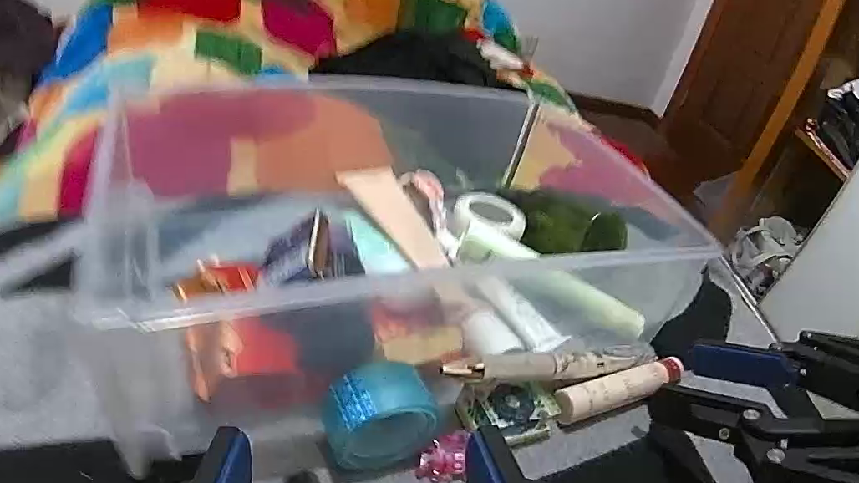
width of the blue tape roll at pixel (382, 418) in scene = 4.0 centimetres.
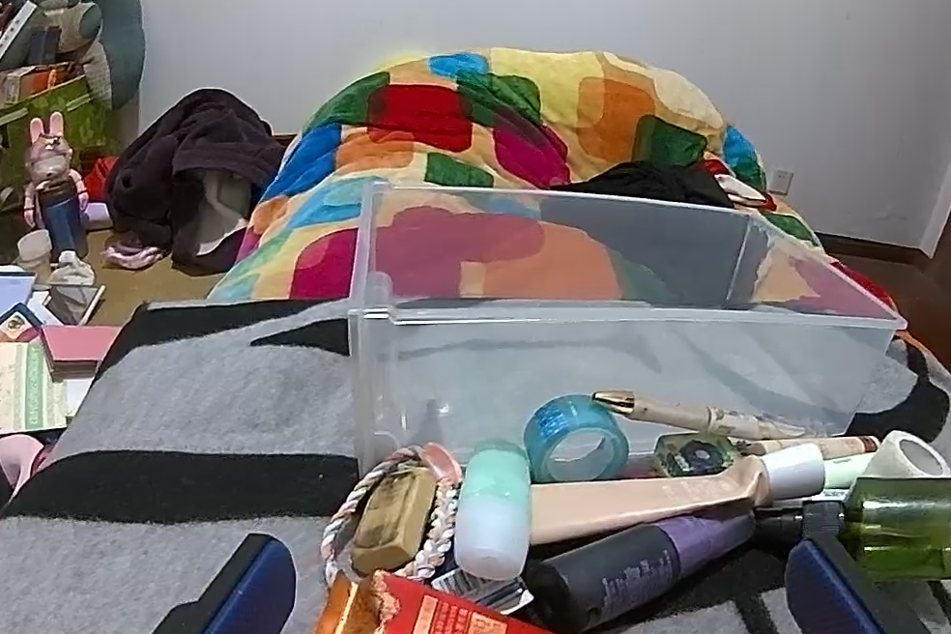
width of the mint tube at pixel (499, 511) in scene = 2.4 centimetres.
